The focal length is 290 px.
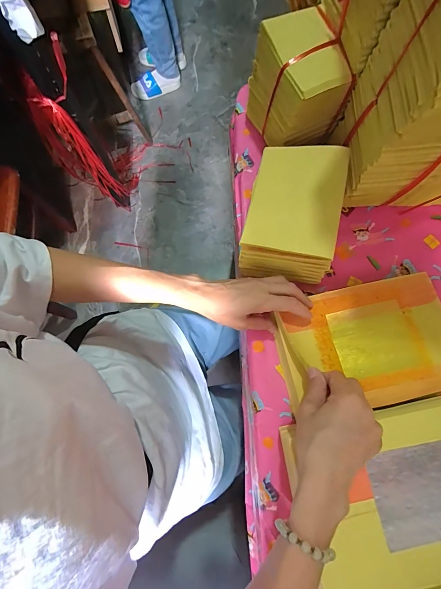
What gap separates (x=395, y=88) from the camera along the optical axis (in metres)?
0.307

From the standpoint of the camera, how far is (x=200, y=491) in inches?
19.72

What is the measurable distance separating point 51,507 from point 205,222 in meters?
1.180

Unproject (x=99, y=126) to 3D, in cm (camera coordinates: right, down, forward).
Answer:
(-51.5, -71.2, 124.0)

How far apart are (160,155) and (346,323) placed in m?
1.254

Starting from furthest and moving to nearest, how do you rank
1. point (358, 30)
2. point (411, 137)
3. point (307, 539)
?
1. point (358, 30)
2. point (411, 137)
3. point (307, 539)

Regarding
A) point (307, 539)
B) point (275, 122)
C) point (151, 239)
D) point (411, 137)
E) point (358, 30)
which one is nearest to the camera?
point (307, 539)

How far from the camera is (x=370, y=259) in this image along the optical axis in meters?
0.458

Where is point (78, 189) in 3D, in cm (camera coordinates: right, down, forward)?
(-62.7, -46.3, 129.0)

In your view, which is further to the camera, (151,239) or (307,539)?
(151,239)

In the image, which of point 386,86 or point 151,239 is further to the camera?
point 151,239

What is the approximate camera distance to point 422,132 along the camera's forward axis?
30.6 centimetres

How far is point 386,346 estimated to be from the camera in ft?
1.306

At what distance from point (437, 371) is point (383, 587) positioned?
0.813 ft

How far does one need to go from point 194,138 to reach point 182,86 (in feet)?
0.931

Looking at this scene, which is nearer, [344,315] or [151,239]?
[344,315]

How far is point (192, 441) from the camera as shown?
52.2 centimetres

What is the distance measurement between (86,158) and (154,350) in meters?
0.759

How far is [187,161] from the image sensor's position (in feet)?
4.442

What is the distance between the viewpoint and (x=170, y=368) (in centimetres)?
53.9

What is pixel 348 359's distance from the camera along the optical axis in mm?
394

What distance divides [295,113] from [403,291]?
28.8 centimetres

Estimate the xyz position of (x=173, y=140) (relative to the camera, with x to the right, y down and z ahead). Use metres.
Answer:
(-0.220, -0.725, 1.377)
